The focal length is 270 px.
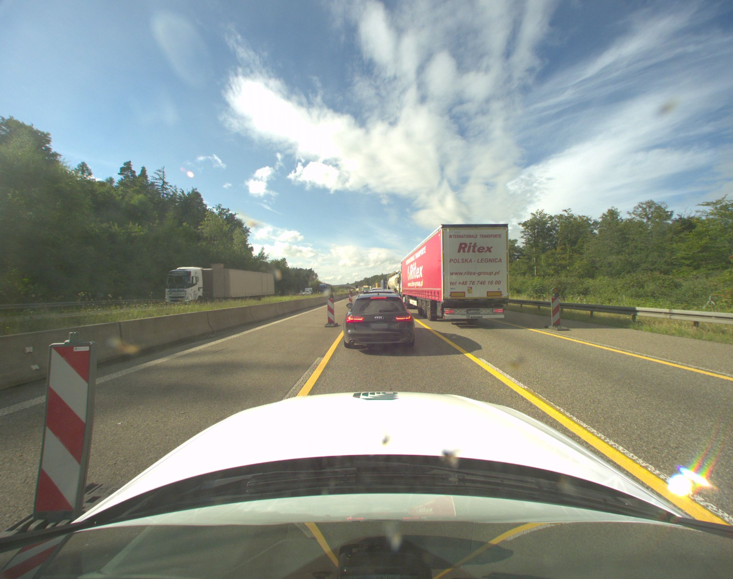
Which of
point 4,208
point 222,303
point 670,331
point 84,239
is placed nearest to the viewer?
point 670,331

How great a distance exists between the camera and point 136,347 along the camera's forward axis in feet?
22.7

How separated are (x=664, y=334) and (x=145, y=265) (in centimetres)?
4472

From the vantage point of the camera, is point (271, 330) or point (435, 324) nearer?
point (271, 330)

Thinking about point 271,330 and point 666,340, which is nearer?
point 666,340

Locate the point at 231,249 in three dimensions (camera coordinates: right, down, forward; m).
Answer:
(-28.23, -7.70, 55.27)

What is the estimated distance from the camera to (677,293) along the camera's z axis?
56.5ft

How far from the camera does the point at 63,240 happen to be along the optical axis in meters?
23.0

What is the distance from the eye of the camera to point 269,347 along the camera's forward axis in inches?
288

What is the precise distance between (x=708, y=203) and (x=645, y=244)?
2164 cm

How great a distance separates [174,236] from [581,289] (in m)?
49.9

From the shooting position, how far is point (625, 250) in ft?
181

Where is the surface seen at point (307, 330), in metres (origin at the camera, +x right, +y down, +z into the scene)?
(-2.46, 1.62, 10.58)

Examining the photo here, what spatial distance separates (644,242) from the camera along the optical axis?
53.8 metres

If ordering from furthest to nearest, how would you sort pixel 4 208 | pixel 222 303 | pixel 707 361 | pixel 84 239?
pixel 84 239
pixel 4 208
pixel 222 303
pixel 707 361

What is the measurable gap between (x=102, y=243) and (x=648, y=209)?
111250 millimetres

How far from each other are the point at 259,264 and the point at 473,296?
71.5 metres

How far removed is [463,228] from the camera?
1024 centimetres

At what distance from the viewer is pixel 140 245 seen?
34.5 m

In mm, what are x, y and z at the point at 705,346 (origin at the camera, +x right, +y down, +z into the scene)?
(8194, 1412, 6733)

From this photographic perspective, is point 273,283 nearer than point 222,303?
No

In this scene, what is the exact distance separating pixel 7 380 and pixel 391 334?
22.0ft

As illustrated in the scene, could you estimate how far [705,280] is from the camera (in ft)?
54.6
